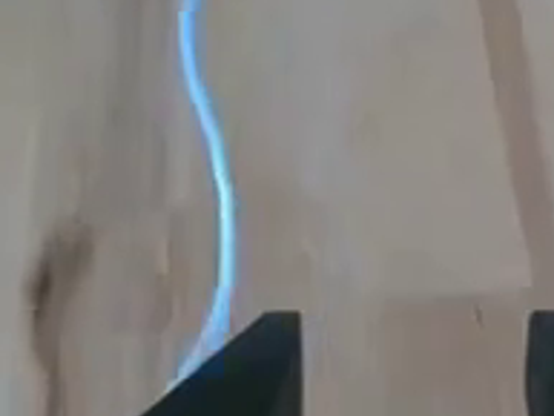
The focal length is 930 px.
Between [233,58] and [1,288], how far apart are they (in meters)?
0.092

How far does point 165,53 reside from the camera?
0.910 ft

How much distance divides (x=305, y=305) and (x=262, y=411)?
0.504ft

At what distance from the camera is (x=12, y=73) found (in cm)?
27.7

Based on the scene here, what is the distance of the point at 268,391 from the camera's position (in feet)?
0.271

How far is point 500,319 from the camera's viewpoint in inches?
8.90

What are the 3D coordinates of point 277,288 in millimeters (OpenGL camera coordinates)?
(0, -20, -235)

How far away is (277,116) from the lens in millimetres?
263

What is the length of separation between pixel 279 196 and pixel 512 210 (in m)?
0.061

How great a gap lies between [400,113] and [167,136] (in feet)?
0.213

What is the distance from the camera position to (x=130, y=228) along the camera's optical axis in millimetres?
247

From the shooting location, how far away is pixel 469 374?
220 millimetres

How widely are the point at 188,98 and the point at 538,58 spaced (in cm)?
10.1

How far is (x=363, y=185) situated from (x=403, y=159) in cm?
1.4

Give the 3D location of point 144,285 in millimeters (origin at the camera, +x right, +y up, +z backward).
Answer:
(-33, -19, -238)

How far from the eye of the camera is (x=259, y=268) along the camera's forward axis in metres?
0.238

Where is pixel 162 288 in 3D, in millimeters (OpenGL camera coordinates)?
(-28, -20, -237)

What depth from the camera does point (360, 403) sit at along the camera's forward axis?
0.715 ft
